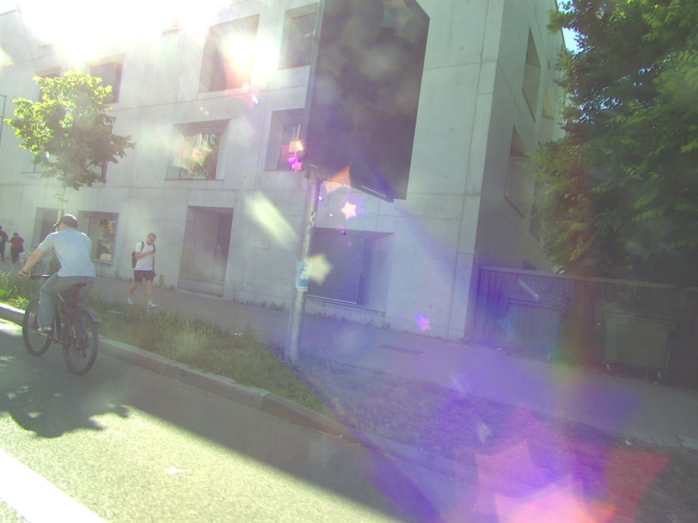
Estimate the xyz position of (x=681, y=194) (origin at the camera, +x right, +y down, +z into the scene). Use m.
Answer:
(5.60, -1.09, 7.06)

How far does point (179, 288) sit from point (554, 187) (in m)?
13.4

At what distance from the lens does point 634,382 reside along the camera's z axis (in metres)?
7.98

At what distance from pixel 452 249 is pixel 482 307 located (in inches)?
64.0

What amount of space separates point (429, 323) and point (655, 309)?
485cm

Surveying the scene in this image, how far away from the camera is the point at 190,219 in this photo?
16.4 meters

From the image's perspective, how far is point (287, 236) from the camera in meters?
13.6

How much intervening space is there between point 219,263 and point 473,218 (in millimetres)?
10992

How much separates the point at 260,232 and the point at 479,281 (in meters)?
7.21

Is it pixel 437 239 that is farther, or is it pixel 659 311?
pixel 437 239

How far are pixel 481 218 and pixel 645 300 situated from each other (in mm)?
3974

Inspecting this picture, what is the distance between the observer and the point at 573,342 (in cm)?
972

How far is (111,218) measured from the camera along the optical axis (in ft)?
63.8

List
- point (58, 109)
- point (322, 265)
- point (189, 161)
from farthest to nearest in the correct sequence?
1. point (189, 161)
2. point (322, 265)
3. point (58, 109)

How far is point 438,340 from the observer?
35.0 ft

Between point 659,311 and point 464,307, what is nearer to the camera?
point 659,311

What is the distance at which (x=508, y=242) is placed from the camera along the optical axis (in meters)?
13.7

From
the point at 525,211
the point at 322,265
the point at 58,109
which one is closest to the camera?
the point at 58,109

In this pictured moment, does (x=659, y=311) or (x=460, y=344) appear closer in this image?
(x=659, y=311)

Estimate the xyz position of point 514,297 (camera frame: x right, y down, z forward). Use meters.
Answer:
(3.70, 0.78, 9.42)

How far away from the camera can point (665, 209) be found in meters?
6.20

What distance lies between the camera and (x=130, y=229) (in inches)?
711

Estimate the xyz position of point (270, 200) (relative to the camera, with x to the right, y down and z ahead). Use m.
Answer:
(-2.55, -1.90, 14.15)
